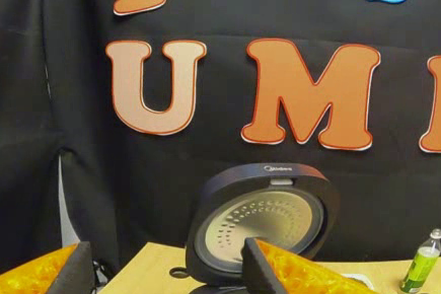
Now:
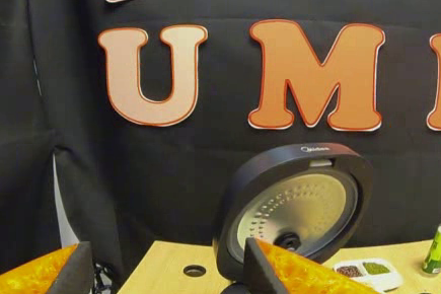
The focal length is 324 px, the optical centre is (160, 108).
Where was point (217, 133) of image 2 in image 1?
[212, 144]
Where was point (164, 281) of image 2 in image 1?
[149, 281]
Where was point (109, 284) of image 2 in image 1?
[104, 281]
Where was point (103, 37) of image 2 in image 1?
[110, 48]
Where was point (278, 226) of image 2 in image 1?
[246, 236]
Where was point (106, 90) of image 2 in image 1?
[111, 99]
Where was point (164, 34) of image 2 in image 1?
[166, 49]
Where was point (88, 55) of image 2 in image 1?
[96, 64]
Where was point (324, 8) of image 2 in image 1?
[322, 28]
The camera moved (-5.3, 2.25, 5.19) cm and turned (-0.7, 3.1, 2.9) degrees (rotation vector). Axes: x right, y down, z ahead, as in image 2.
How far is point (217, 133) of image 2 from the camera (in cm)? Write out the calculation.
Same point in image 1: (212, 144)
Lens distortion: too large to triangulate
Depth by eye ≈ 87.5 cm
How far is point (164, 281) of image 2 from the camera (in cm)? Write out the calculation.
Same point in image 1: (149, 281)
Lens distortion: too large to triangulate
Depth by eye ≈ 68.9 cm
